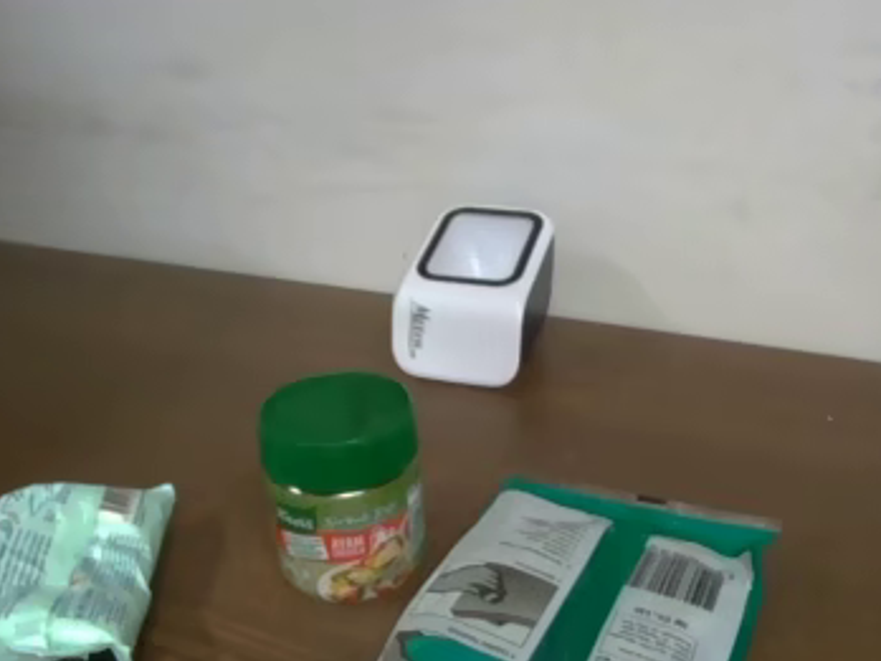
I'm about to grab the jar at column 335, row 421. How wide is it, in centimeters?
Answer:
roughly 6.2 cm
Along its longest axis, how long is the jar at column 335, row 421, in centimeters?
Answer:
roughly 9.8 cm
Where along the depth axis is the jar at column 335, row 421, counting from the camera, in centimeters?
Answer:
roughly 33.9 cm
